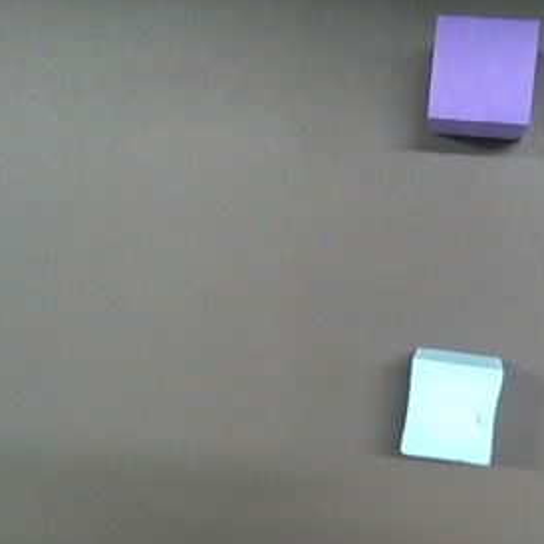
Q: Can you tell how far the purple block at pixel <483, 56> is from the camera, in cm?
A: 45.9 cm
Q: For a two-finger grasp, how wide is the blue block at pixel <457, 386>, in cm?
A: 5.7 cm
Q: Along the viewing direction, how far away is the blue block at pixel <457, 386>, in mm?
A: 506 mm
